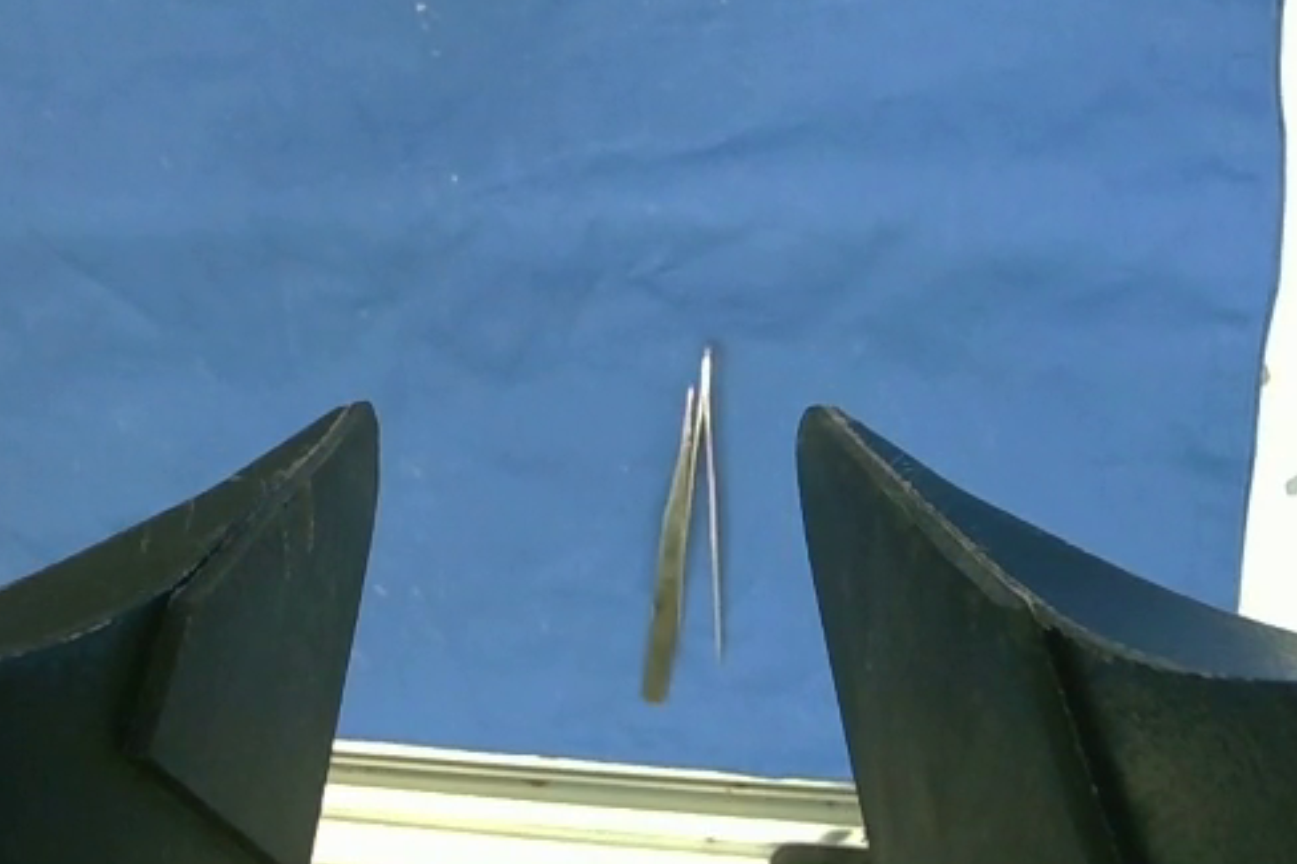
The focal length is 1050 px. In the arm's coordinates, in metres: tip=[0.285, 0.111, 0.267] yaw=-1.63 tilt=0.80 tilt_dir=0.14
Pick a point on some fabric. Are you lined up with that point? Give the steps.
Fabric: pixel (463, 35)
Where the gripper would land if lowered vertically: (725, 287)
Gap right in the picture ≈ -0.100 m
Gap up in the picture ≈ 0.094 m
Picture right, in the arm's axes = (cos(yaw), sin(yaw)) = (cos(-1.63), sin(-1.63)) = (-0.059, -0.998)
Picture up, in the arm's axes = (-sin(yaw), cos(yaw)) = (0.998, -0.059)
Move = gap right · picture right + gap up · picture up = -0.100 · (-0.059, -0.998) + 0.094 · (0.998, -0.059) = (0.100, 0.094) m
New position = tip + move = (0.285, 0.111) + (0.100, 0.094) = (0.385, 0.205) m
Length of the move = √(0.100² + 0.094²) = 0.137 m
Lined up (within 0.02 m)? 0.137 ≥ 0.02, so no
